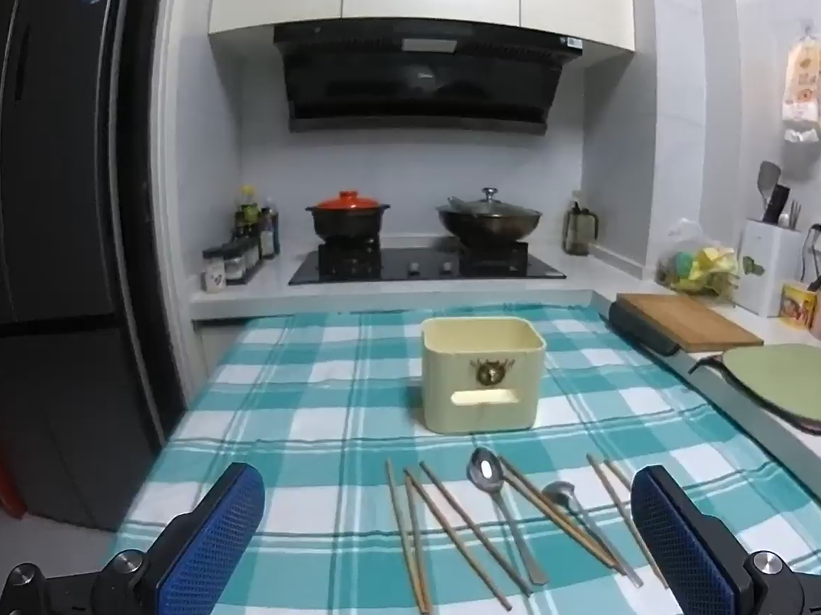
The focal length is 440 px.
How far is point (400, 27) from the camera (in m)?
0.95
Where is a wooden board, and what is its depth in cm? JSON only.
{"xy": [679, 317], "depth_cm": 83.3}
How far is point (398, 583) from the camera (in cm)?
35.8
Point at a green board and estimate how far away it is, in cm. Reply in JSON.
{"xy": [813, 387], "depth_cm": 55.1}
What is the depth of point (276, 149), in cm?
134.2
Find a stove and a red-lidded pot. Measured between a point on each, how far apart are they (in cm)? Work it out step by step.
Stove: at (347, 262), depth ≈ 120.4 cm
Red-lidded pot: at (343, 217), depth ≈ 116.0 cm
Difference across the image ≈ 12.0 cm
Depth difference = 120.4 - 116.0 = 4.4 cm
Total distance = sqrt(difference across the image^2 + depth difference^2) = sqrt(12.0^2 + 4.4^2) = 12.8 cm
